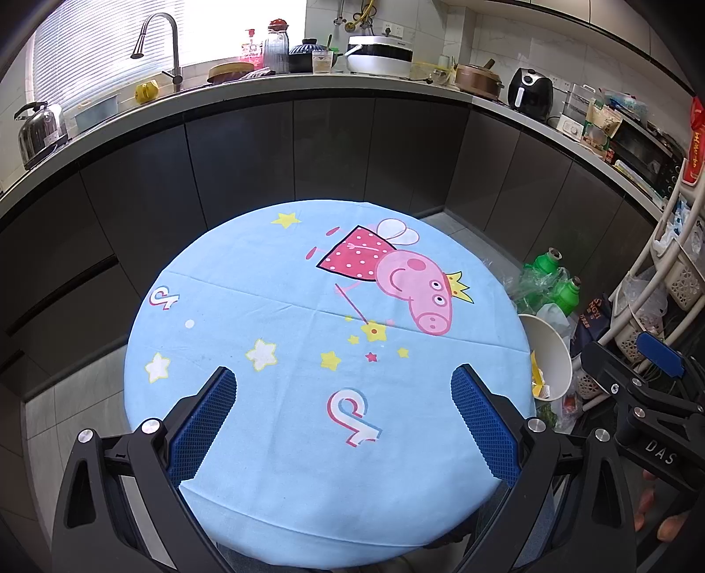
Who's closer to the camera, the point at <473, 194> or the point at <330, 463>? the point at <330, 463>
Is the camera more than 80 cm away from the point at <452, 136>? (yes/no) yes
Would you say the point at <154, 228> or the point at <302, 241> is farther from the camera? the point at <154, 228>
